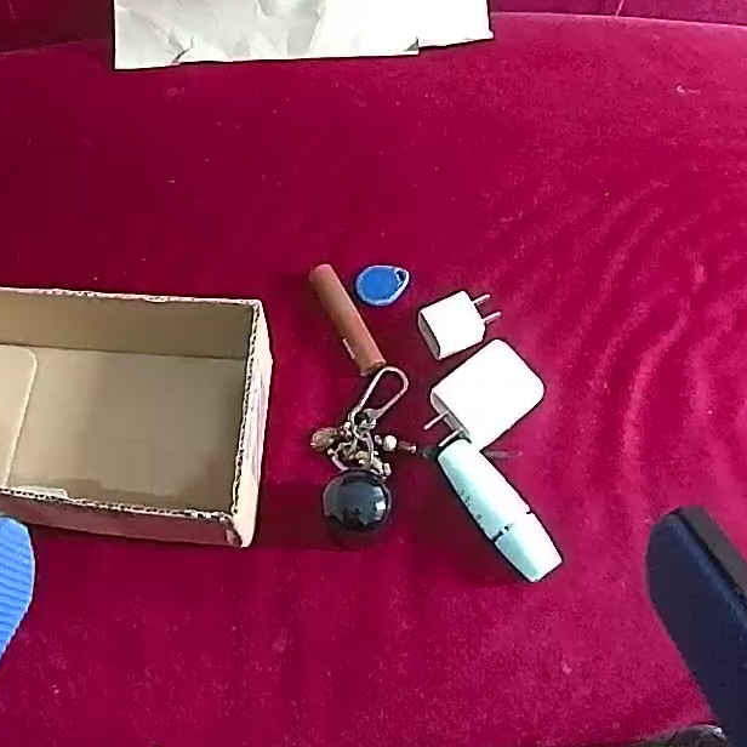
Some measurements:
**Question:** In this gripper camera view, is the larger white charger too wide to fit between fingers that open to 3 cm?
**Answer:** yes

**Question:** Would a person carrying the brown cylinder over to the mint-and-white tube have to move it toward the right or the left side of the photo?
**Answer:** right

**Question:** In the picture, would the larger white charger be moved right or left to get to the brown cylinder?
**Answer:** left

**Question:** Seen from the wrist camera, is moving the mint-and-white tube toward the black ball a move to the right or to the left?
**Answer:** left

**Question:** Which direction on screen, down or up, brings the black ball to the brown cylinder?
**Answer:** up

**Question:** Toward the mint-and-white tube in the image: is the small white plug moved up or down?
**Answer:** down

